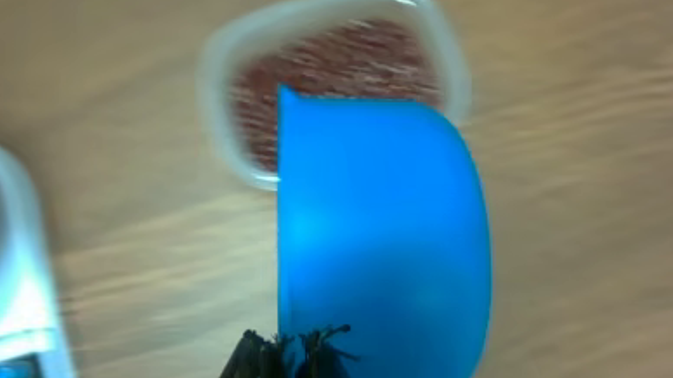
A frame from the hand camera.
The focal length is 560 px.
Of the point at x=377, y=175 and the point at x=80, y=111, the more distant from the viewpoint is the point at x=80, y=111.
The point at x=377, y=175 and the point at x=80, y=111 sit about 36.8 cm from each other.
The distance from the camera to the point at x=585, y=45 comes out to 43.8 cm.
